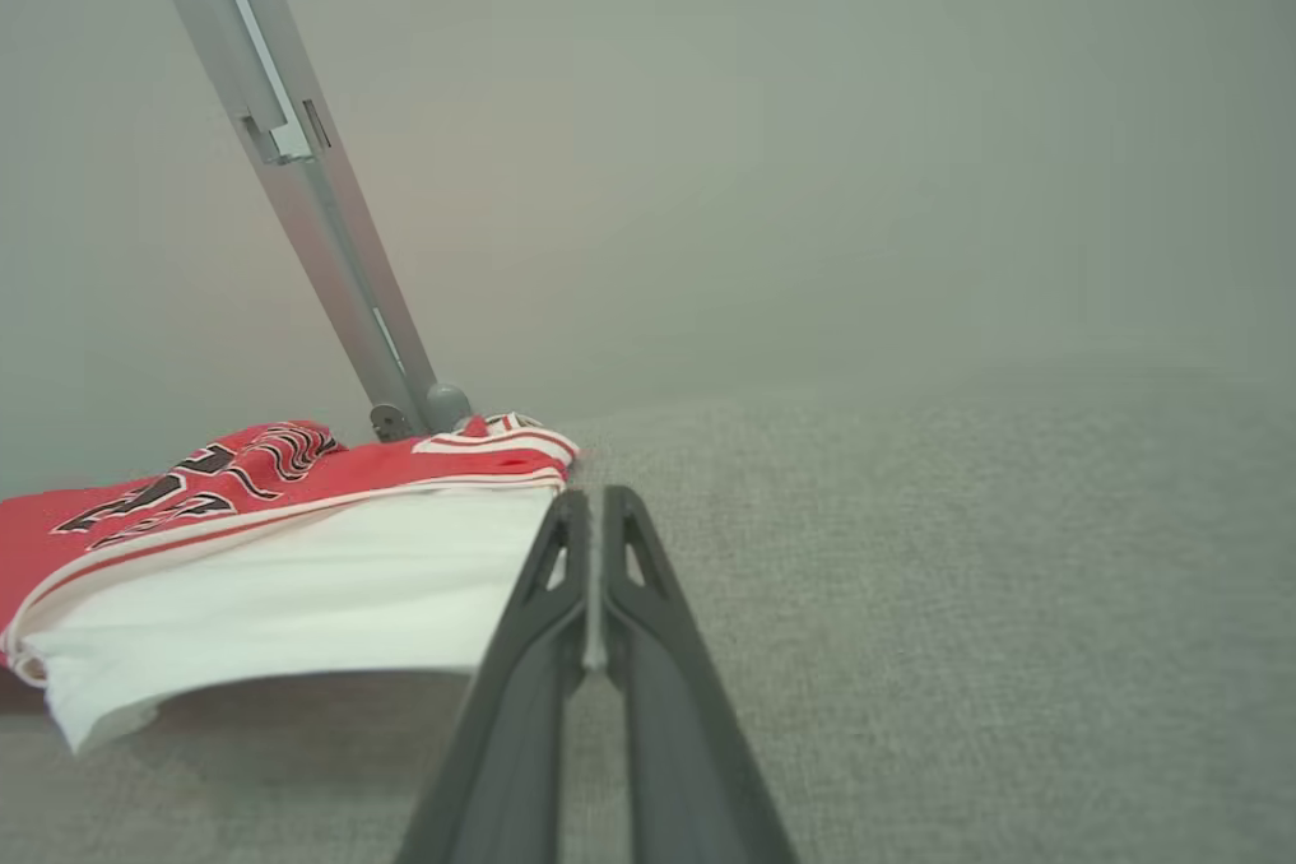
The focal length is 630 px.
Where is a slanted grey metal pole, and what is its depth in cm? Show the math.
Position in the image: (319, 217)
Edge pixels: (281, 227), (360, 191)
Span in the image = sqrt((360 - 281)^2 + (227 - 191)^2) = 87 px
Physical span: about 7.8 cm
Depth = focal length * physical span / span in the image = 630 * 7.8 / 87 = 56.5 cm
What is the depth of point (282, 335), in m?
0.61
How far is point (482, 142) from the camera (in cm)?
50.0
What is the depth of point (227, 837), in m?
0.16
